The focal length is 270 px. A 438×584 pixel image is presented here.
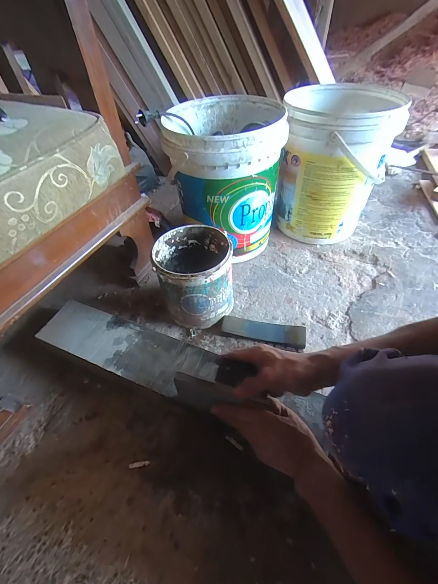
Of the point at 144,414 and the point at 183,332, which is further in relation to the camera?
the point at 183,332

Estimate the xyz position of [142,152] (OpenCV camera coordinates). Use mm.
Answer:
(-312, -572, 1108)

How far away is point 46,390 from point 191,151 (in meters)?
0.61

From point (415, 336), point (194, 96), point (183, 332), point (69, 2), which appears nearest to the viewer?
point (415, 336)

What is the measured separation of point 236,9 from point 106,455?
122.3 cm

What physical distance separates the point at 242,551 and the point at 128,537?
0.595 ft

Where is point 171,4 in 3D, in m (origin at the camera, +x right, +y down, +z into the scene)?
(-0.151, -0.916, 0.861)

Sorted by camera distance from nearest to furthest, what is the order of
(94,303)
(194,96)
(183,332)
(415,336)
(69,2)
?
(415,336), (69,2), (183,332), (94,303), (194,96)

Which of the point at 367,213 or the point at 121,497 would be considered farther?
the point at 367,213

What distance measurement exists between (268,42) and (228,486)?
3.998 feet

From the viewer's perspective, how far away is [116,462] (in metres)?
0.50

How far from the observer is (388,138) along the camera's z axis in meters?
0.66

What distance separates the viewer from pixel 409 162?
1257 mm

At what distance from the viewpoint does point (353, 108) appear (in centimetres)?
83.6

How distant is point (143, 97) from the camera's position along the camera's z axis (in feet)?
3.31

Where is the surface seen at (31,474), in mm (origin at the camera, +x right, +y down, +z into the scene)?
(-340, 332, 491)

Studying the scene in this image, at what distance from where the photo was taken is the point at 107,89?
0.53 metres

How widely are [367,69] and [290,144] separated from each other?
1.92 m

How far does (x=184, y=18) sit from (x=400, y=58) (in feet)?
6.69

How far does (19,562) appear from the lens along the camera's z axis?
41.7 centimetres

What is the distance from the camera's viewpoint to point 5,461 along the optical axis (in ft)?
1.66

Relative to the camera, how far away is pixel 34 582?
1.319ft
